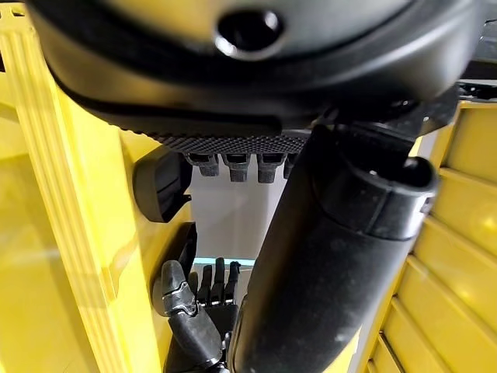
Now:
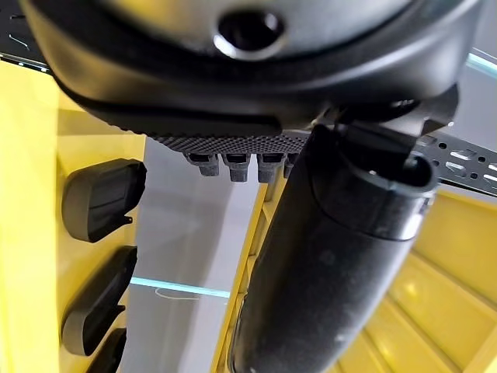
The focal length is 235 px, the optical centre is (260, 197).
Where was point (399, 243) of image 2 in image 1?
on the gripper
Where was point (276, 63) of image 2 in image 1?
on the gripper
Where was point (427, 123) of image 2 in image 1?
on the gripper
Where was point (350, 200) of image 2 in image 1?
on the gripper
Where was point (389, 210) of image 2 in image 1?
on the gripper
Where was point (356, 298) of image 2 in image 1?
on the gripper
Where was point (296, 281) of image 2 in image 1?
on the gripper
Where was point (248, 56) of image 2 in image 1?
on the gripper
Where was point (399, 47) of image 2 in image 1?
on the gripper
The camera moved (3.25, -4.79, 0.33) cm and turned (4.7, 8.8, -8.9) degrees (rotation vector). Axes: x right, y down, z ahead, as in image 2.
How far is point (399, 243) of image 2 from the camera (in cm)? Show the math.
In image 1: it moves with the camera, so can't triangulate
Depth by eye ≈ 6.8 cm
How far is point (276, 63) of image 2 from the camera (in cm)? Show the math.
In image 1: it moves with the camera, so can't triangulate
Depth by eye ≈ 5.0 cm
